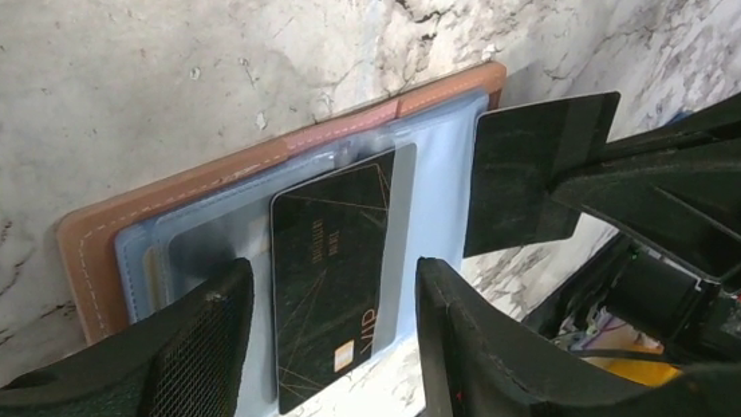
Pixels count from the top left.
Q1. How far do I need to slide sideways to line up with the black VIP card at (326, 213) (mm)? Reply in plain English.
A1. 3mm left, more or less.

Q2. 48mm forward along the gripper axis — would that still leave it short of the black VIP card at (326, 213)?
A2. no

